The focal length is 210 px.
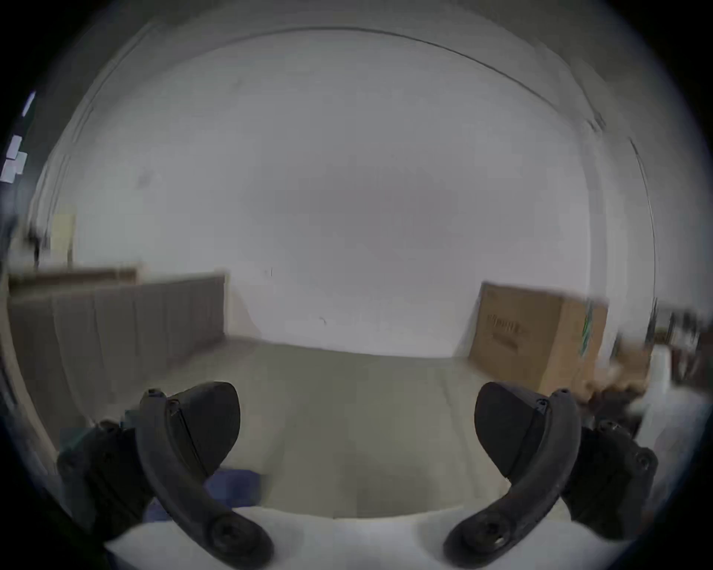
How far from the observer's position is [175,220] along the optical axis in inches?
40.69

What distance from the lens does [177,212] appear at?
3.362 feet

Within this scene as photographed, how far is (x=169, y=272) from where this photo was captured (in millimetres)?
1094
